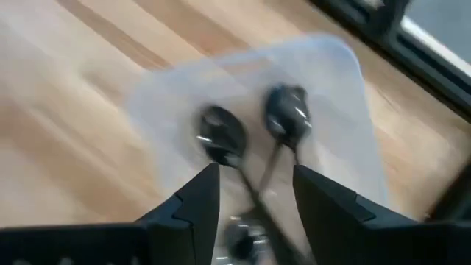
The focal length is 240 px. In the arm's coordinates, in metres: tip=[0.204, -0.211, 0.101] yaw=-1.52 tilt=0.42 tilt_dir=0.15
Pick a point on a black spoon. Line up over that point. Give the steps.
Black spoon: at (221, 136)
Spot straight below the gripper: (257, 159)
Gap right in the image: about -0.030 m
Gap up in the image: about 0.021 m
Image right, in the arm's axes = (cos(yaw), sin(yaw)) = (cos(-1.52), sin(-1.52)) = (0.051, -0.999)
Image up, in the arm's axes = (-sin(yaw), cos(yaw)) = (0.999, 0.051)
Move = gap right * image right + gap up * image up = -0.030 * (0.051, -0.999) + 0.021 * (0.999, 0.051) = (0.019, 0.031) m
Goal = tip + move = (0.204, -0.211) + (0.019, 0.031) = (0.223, -0.180) m
Length of the move = sqrt(0.019^2 + 0.031^2) = 0.036 m
Lined up before the move (within 0.02 m)? 0.036 >= 0.02, so no
